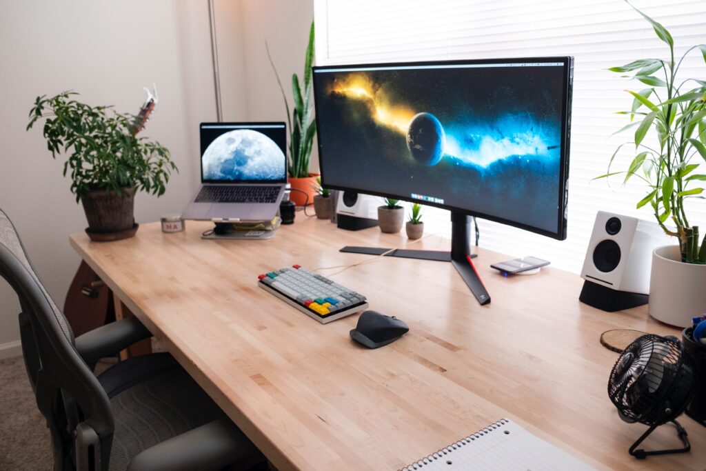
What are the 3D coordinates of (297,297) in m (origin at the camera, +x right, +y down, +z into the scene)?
(-0.13, 0.14, 1.30)

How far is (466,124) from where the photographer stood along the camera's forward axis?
1.38m

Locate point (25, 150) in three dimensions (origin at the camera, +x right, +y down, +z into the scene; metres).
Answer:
(-1.48, -0.38, 2.51)

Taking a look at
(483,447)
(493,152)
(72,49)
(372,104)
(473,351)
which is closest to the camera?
(483,447)

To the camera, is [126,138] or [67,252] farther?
[67,252]

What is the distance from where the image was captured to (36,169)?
2547mm

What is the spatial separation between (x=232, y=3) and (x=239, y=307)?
2.18 m

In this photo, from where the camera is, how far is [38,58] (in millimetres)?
2457

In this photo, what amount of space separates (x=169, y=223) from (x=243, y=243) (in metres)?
0.34

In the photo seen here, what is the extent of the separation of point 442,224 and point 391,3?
877mm

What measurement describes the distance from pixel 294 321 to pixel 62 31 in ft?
6.68

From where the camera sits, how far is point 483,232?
6.36 feet

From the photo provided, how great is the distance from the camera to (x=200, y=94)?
2912 mm

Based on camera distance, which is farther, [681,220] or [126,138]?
[126,138]

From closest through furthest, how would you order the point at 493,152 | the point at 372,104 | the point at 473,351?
the point at 473,351, the point at 493,152, the point at 372,104

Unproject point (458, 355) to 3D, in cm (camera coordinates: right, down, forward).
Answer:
(20, 23, 105)

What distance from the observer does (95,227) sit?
1.90 meters

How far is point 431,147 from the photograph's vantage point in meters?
1.49

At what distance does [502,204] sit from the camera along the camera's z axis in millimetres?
1336

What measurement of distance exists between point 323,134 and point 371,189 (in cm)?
26

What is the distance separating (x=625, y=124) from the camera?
1.46 m

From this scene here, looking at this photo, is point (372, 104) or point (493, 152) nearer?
point (493, 152)

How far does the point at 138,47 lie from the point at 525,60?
6.92 ft
